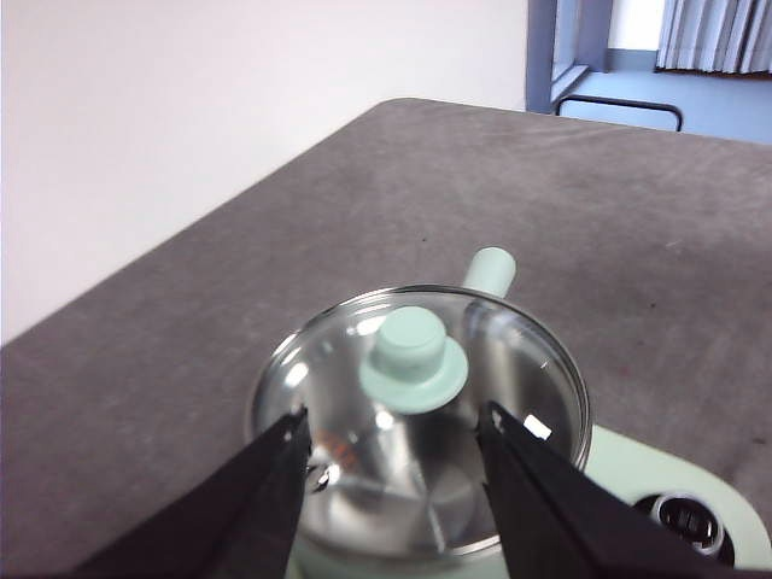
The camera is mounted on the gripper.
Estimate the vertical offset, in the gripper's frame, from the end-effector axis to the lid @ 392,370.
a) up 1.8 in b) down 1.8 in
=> b
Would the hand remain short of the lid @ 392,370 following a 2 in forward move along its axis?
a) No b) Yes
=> b
